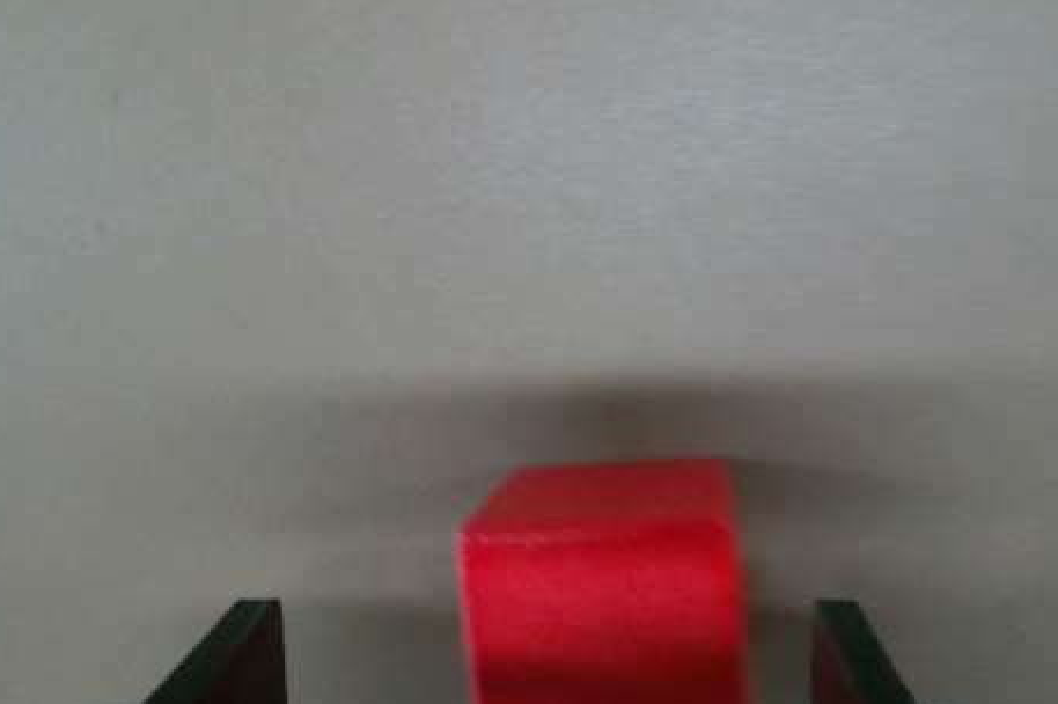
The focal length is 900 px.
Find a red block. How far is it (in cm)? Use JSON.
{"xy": [603, 587], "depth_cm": 14.7}
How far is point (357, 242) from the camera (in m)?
0.207
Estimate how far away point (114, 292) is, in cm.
21.3
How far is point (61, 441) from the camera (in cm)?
21.5
